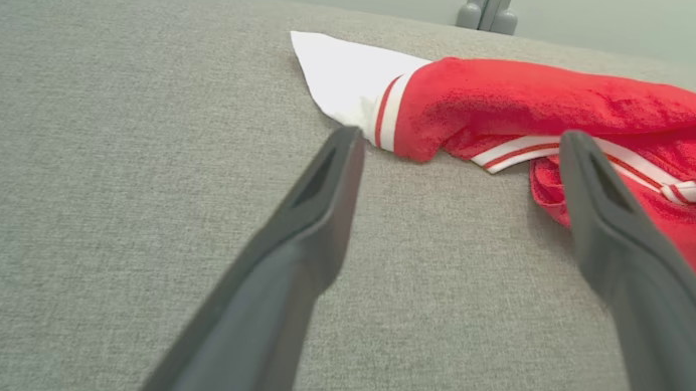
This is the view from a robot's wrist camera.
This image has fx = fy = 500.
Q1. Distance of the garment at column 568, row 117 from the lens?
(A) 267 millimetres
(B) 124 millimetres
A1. (A) 267 millimetres

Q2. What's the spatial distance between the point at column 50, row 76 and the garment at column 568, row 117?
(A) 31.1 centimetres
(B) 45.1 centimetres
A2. (A) 31.1 centimetres

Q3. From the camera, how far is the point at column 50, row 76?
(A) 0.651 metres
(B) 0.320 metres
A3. (B) 0.320 metres

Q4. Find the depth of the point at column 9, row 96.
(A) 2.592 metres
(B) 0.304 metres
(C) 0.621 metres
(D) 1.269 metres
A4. (B) 0.304 metres

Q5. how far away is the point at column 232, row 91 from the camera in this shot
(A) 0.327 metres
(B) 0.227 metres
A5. (A) 0.327 metres

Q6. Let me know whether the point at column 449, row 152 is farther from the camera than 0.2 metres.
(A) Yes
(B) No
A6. (A) Yes

